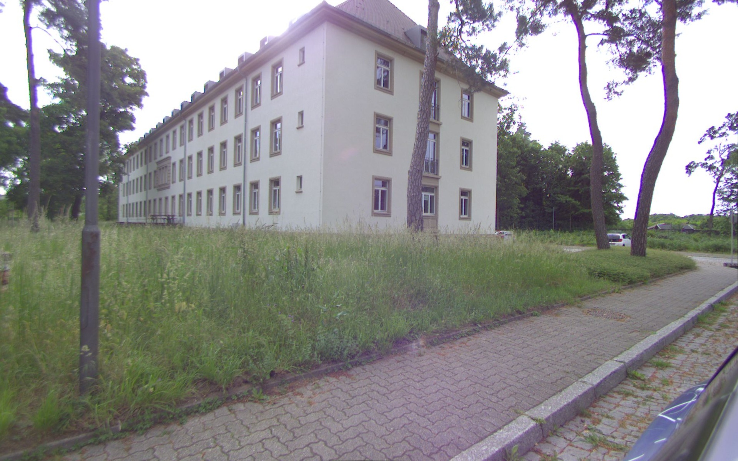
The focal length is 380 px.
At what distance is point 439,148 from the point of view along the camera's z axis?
83.9 ft

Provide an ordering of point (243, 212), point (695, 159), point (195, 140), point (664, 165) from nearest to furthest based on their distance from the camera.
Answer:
point (664, 165) → point (243, 212) → point (195, 140) → point (695, 159)

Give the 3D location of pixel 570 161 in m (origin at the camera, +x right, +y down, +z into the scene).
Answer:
(34.80, -10.56, 64.26)

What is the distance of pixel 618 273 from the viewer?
10.0m

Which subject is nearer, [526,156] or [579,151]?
[579,151]

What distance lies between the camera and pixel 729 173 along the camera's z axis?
191ft

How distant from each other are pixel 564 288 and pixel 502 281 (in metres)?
1.67

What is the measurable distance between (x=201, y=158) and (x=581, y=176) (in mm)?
58962

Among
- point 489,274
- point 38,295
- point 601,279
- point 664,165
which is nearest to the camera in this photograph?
point 38,295

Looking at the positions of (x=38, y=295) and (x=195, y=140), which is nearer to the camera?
(x=38, y=295)

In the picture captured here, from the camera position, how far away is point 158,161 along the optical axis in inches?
1803

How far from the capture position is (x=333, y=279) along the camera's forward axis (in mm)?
5459

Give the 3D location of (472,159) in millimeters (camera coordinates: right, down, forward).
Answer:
(7982, -4704, 28036)

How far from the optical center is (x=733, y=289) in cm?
999

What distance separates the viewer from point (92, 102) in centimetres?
264

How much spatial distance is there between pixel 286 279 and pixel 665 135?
621 inches

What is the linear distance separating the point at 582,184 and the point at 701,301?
6684 centimetres

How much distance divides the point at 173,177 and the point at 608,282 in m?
42.9

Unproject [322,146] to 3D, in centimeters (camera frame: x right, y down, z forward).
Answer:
(-212, -392, 1958)

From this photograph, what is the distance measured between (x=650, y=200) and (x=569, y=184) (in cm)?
5990

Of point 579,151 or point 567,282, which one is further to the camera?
point 579,151

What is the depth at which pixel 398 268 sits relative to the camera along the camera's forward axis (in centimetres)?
582

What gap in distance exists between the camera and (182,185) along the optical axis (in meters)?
38.3
